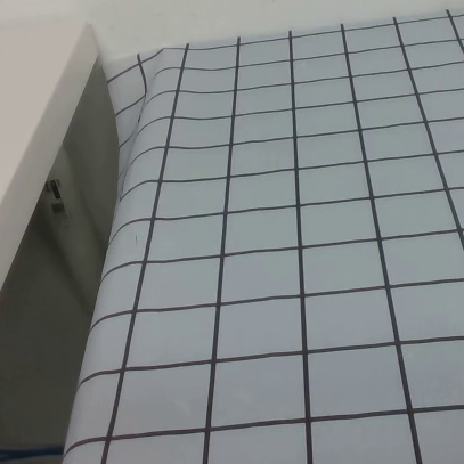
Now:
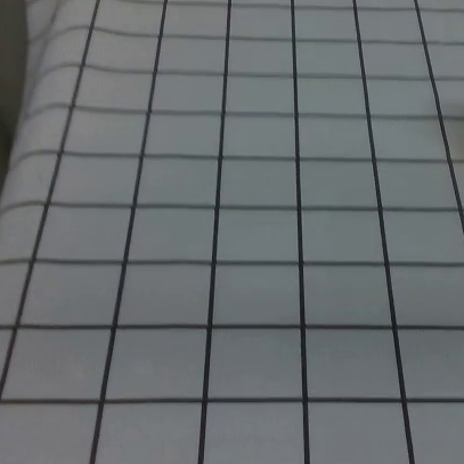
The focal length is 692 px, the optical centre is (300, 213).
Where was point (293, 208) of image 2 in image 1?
[373, 239]
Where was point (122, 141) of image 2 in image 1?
[207, 202]
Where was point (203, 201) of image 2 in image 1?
[286, 245]
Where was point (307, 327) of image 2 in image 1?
[402, 344]
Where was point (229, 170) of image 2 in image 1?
[308, 215]
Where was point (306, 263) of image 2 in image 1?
[393, 286]
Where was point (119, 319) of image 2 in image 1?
[217, 354]
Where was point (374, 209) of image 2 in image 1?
[453, 231]
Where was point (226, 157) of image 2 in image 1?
[303, 205]
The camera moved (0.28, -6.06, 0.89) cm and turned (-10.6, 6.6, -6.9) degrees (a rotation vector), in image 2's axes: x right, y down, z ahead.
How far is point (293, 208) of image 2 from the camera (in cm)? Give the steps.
Same point in image 1: (373, 239)
Lens distortion: small
Corrected for the turn = (373, 239) rotated by (10.6, -6.6, 6.9) degrees = (297, 114)
Shift in y = 114 - 208 = -94 px
Pixels from centre = 114 - 213 = -99 px
Depth = (focal length * move down - pixels from centre * move ahead) / shift = (692 * (-6.06) - (-99) * 0.89) / (-94) = (-4193.52 - (-88.11)) / (-94) = -4105.41 / (-94) = 43.7 cm
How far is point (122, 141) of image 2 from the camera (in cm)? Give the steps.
Same point in image 1: (207, 202)
Lens distortion: small
Corrected for the turn = (207, 202) rotated by (10.6, -6.6, 6.9) degrees = (131, 54)
Shift in y = 54 - 141 = -87 px
Pixels from centre = 54 - 213 = -159 px
Depth = (focal length * move down - pixels from centre * move ahead) / shift = (692 * (-6.06) - (-159) * 0.89) / (-87) = (-4193.52 - (-141.51)) / (-87) = -4052.01 / (-87) = 46.6 cm
